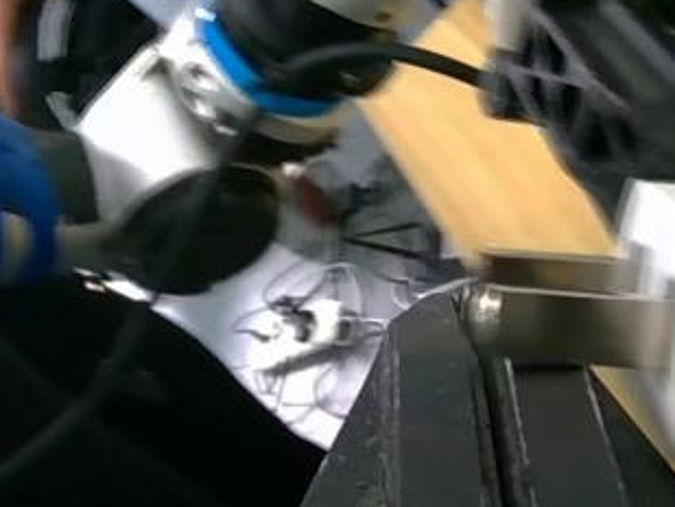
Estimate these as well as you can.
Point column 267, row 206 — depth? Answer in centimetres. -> 32.6 centimetres
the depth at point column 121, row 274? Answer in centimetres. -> 32.6 centimetres
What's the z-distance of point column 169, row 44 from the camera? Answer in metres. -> 0.317 metres
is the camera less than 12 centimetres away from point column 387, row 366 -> Yes
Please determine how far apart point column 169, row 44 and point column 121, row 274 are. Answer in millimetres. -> 87 millimetres
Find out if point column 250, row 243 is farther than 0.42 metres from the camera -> No
